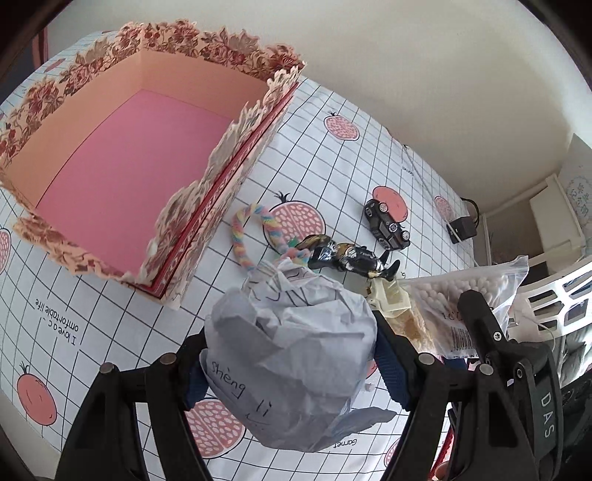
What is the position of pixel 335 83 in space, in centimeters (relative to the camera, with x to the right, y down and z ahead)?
(8.9, -37.4, 38.7)

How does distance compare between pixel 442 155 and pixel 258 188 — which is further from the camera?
pixel 442 155

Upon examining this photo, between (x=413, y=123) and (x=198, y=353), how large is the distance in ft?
1.81

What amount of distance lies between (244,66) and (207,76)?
52 millimetres

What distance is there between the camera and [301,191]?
25.0cm

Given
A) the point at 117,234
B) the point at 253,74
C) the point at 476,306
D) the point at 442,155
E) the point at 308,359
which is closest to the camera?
the point at 308,359

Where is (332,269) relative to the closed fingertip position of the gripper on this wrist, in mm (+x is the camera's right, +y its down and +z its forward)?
(39, -19, 101)

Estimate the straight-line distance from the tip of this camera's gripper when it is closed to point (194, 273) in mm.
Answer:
94

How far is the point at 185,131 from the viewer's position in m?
0.21

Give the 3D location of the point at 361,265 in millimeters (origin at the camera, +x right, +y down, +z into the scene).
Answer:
(62, 11, 204)

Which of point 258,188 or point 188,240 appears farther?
point 258,188

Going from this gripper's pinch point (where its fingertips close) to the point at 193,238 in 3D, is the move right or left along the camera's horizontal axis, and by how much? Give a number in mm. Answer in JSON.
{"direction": "left", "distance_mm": 57}

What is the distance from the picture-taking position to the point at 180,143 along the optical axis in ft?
0.68

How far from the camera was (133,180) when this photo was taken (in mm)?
177

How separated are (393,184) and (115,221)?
1.219ft

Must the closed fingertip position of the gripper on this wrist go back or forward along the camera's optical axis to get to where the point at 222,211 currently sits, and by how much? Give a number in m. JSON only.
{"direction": "forward", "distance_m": 0.037}

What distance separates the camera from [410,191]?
341 mm

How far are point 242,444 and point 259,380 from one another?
15.1 centimetres

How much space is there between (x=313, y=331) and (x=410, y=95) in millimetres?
507

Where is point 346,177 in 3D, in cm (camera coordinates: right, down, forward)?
(6.9, -10.2, 28.6)

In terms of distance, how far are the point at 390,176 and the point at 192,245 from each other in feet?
1.06

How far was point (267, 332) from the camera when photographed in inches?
2.95

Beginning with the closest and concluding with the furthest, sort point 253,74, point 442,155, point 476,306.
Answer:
point 476,306, point 253,74, point 442,155

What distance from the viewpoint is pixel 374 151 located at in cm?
33.7

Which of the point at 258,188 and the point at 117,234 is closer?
the point at 117,234

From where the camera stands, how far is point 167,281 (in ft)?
0.34

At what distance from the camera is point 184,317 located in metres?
0.17
